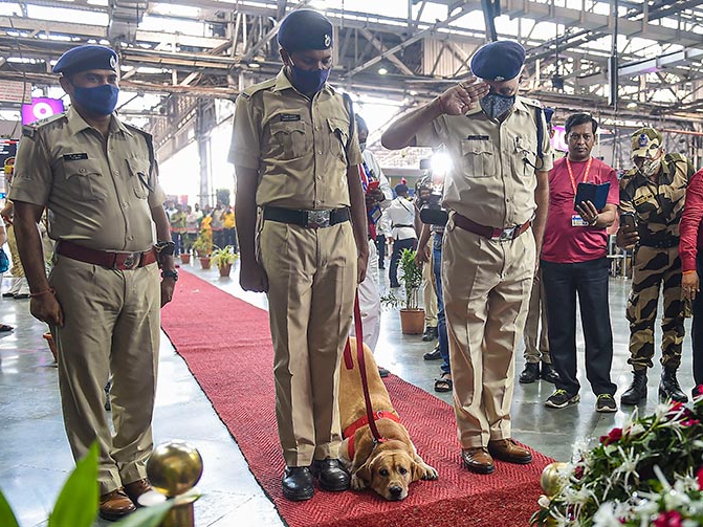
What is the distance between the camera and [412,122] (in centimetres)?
278

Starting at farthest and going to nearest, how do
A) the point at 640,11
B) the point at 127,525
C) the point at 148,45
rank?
the point at 148,45, the point at 640,11, the point at 127,525

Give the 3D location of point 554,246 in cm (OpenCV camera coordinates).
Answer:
(120, -10, 382)

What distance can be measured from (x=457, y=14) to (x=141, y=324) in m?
7.83

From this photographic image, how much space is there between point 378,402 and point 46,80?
11.2 metres

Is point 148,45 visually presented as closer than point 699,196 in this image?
No

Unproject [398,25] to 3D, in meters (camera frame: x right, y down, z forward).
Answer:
(0.77, -3.90, 10.66)

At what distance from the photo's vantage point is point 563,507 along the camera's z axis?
131cm

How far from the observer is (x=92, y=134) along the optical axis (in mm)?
2457

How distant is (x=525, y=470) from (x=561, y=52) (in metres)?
10.5

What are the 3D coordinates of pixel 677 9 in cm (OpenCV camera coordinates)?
(443, -345, 884)

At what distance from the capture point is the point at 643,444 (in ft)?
3.86

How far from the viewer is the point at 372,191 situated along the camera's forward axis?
3.87 metres

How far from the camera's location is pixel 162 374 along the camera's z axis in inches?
187

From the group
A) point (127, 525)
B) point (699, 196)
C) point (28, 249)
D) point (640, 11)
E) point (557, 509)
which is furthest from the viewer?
point (640, 11)

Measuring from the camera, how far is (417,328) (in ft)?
20.5

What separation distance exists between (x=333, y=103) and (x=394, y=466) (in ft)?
4.80

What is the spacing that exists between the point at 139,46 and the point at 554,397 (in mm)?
10092

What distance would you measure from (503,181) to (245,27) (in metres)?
10.1

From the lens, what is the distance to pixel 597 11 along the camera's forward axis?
11.9m

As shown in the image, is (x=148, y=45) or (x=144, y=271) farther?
(x=148, y=45)

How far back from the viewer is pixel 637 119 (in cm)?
1673

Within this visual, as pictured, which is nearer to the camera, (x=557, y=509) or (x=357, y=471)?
(x=557, y=509)
